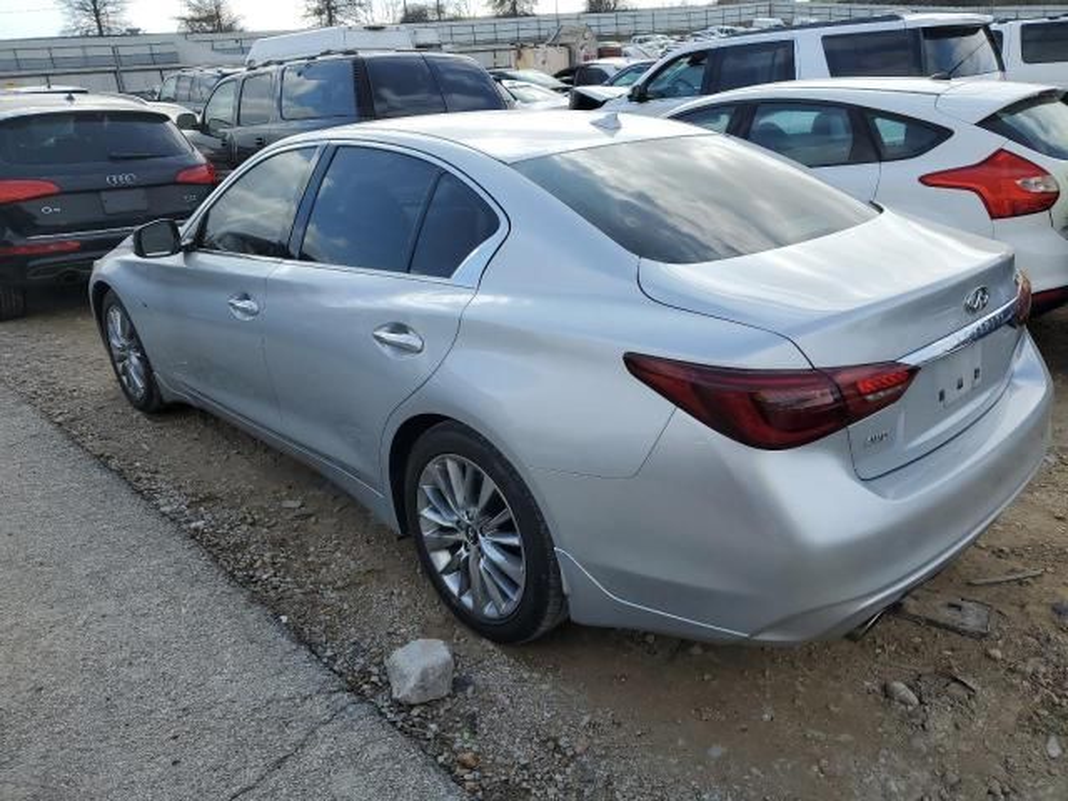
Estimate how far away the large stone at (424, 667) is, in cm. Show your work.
Edge pixels: (385, 666), (454, 666)
Real size ≈ 20.6 cm
Size in the image = 454 - 385 = 69 px
Focal length ≈ 910 px
Depth = focal length × real size / size in the image = 910 × 20.6 / 69 = 271.7 cm
